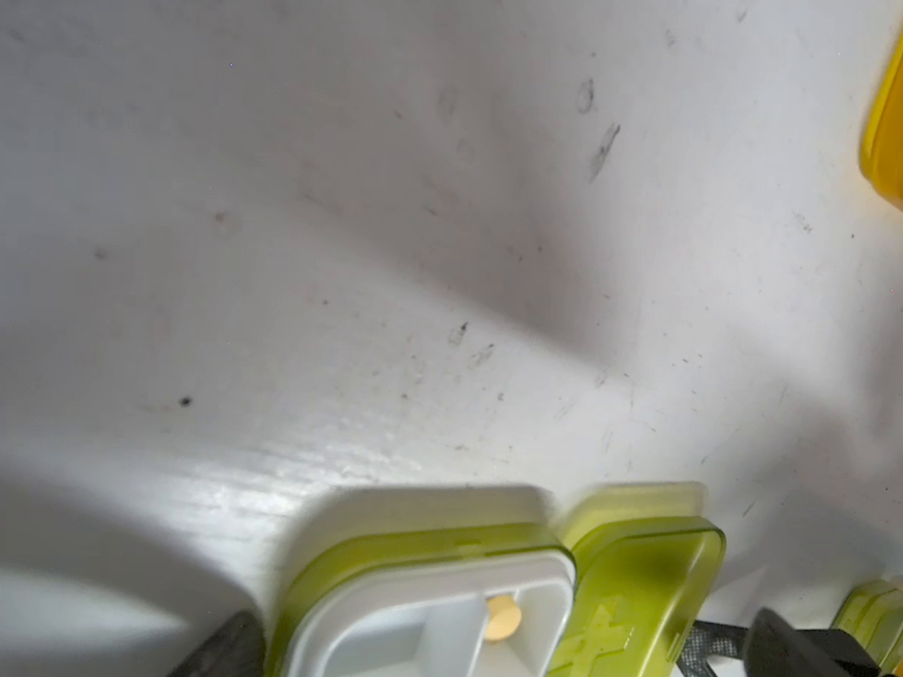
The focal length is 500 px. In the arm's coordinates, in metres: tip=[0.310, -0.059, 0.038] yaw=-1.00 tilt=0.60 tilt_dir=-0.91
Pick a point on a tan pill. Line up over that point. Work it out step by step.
Tan pill: pixel (504, 618)
Where the gripper would land: (474, 595)
Error right in the picture: about 0.010 m
Error up in the picture: about -0.017 m
Picture right, in the arm's axes = (cos(yaw), sin(yaw)) = (cos(-1.00), sin(-1.00)) = (0.540, -0.841)
Picture up, in the arm's axes = (-sin(yaw), cos(yaw)) = (0.841, 0.540)
Move = error right * picture right + error up * picture up = 0.010 * (0.540, -0.841) + (-0.017) * (0.841, 0.540) = (-0.009, -0.018) m
Target = tip + move = (0.310, -0.059) + (-0.009, -0.018) = (0.301, -0.077) m
Length of the move = sqrt((-0.009)^2 + (-0.018)^2) = 0.02012 m
Lined up before moving (within 0.02 m)? 0.02012 >= 0.02, so no
